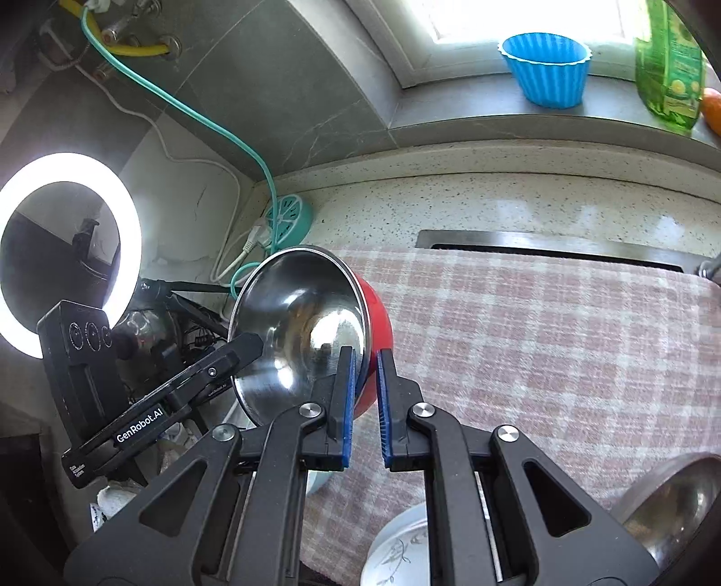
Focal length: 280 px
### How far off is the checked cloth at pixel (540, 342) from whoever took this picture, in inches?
8.0

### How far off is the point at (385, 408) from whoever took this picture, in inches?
3.4

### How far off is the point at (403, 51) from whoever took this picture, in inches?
11.6

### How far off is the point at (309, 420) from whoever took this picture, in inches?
2.9

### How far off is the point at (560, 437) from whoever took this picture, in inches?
6.4

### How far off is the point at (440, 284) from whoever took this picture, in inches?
10.9

